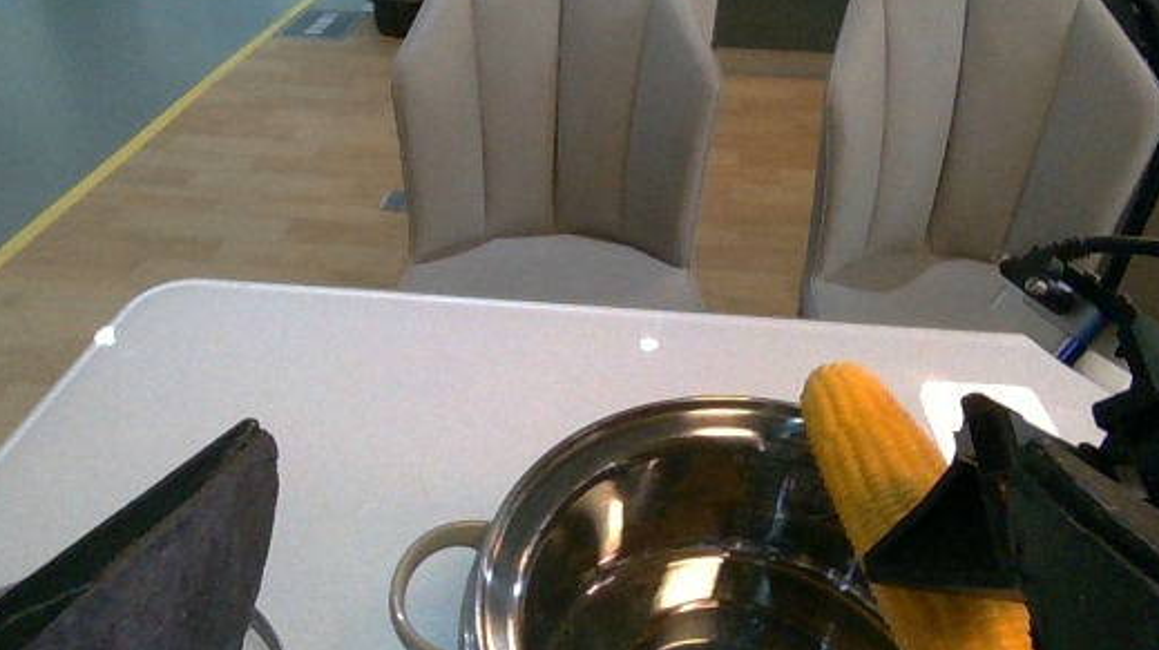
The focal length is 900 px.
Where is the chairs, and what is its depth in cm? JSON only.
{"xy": [561, 115], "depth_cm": 144.0}
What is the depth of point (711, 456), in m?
0.446
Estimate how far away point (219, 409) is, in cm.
67.6
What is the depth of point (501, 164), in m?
1.458
